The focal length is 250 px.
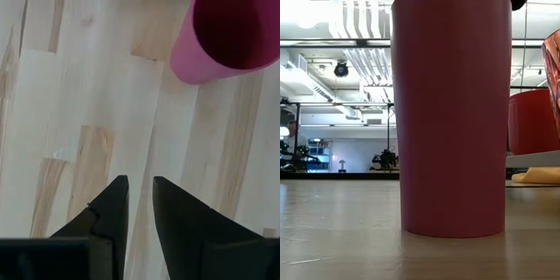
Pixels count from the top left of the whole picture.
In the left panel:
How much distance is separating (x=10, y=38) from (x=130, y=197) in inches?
9.66

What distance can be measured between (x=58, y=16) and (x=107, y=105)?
121 mm

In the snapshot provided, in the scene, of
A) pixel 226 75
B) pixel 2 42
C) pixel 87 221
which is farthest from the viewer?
pixel 2 42

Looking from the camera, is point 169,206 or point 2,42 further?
point 2,42

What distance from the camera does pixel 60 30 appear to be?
295 millimetres

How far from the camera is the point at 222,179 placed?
1.067 feet

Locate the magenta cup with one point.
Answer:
(232, 39)

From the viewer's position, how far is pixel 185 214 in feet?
0.23

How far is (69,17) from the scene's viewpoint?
0.968ft

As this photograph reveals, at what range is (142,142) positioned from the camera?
12.36 inches

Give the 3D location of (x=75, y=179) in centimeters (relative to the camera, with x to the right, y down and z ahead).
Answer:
(-8.1, 5.1, 31.2)

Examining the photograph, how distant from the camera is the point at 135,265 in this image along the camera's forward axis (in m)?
0.33

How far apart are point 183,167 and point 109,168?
0.303 feet

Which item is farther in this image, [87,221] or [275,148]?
[275,148]

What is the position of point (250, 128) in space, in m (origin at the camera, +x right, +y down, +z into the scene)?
(0.134, -0.014, 0.322)

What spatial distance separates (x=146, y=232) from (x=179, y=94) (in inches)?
7.04

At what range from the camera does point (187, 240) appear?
0.07 m

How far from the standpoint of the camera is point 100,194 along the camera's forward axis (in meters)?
0.08
